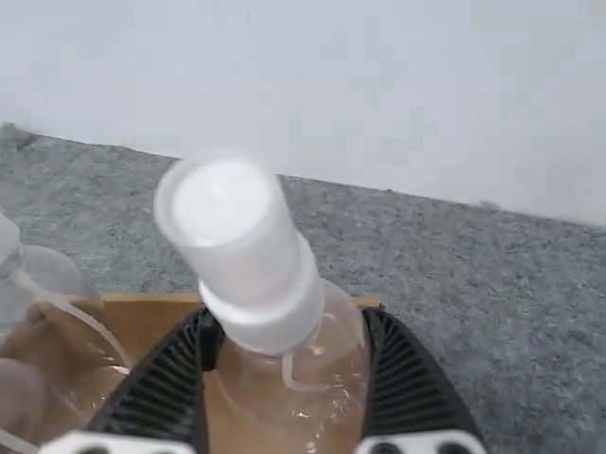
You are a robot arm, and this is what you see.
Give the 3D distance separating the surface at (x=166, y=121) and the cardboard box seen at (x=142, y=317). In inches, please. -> ~7 in.
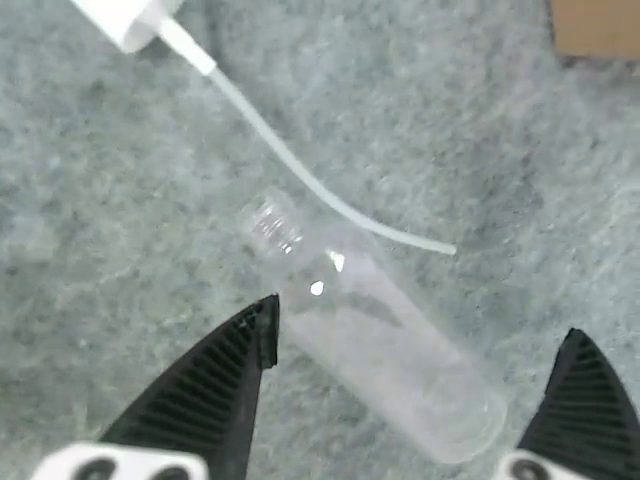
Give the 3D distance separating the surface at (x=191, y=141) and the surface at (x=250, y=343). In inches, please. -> ~3 in.
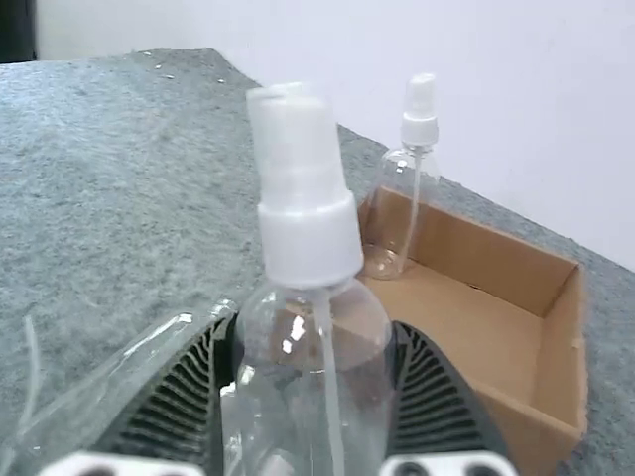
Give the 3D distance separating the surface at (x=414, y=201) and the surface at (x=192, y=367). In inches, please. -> ~10 in.
